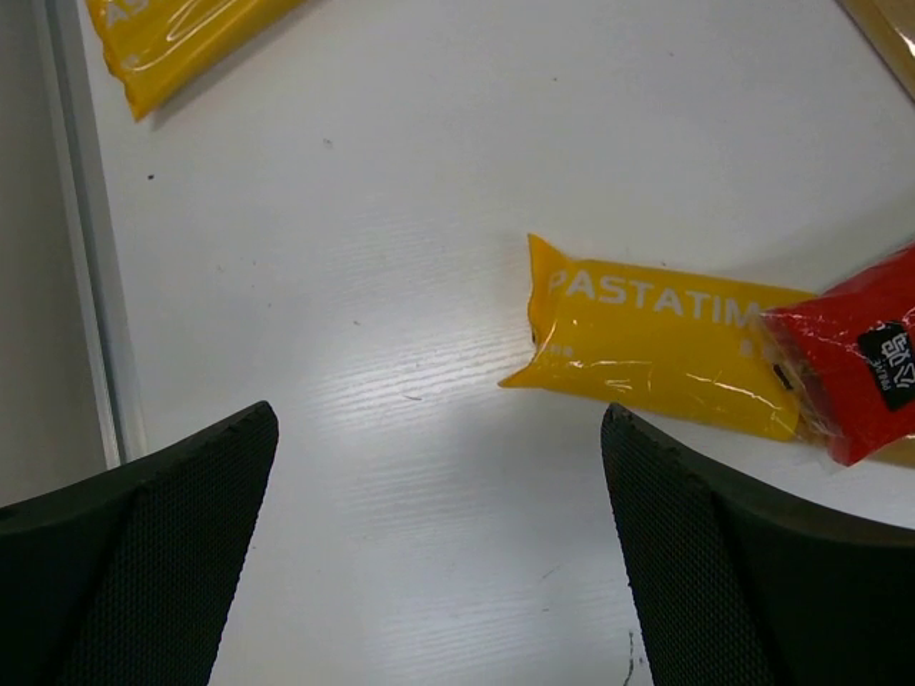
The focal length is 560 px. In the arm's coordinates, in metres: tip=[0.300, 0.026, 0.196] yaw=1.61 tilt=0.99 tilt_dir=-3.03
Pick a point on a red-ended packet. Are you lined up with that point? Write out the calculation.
Red-ended packet: pixel (844, 342)
Spot straight below the gripper: (487, 409)
Offset right in the picture ~ 0.167 m
Offset up in the picture ~ 0.030 m
Picture right, in the arm's axes = (cos(yaw), sin(yaw)) = (cos(1.61), sin(1.61)) = (-0.039, 0.999)
Picture up, in the arm's axes = (-sin(yaw), cos(yaw)) = (-0.999, -0.039)
Move = offset right * picture right + offset up * picture up = 0.167 * (-0.039, 0.999) + 0.030 * (-0.999, -0.039) = (-0.036, 0.166) m
New position = tip + move = (0.300, 0.026) + (-0.036, 0.166) = (0.264, 0.192) m
Distance to move = sqrt((-0.036)**2 + 0.166**2) = 0.170 m
Lined up (within 0.02 m)? 0.170 >= 0.02, so no
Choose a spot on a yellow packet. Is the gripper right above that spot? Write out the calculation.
Yellow packet: pixel (649, 339)
Spot straight below the gripper: (487, 409)
Offset right in the picture ~ 0.085 m
Offset up in the picture ~ 0.036 m
Picture right, in the arm's axes = (cos(yaw), sin(yaw)) = (cos(1.61), sin(1.61)) = (-0.039, 0.999)
Picture up, in the arm's axes = (-sin(yaw), cos(yaw)) = (-0.999, -0.039)
Move = offset right * picture right + offset up * picture up = 0.085 * (-0.039, 0.999) + 0.036 * (-0.999, -0.039) = (-0.039, 0.084) m
New position = tip + move = (0.300, 0.026) + (-0.039, 0.084) = (0.261, 0.110) m
Distance to move = sqrt((-0.039)**2 + 0.084**2) = 0.093 m
Lined up (within 0.02 m)? 0.093 >= 0.02, so no
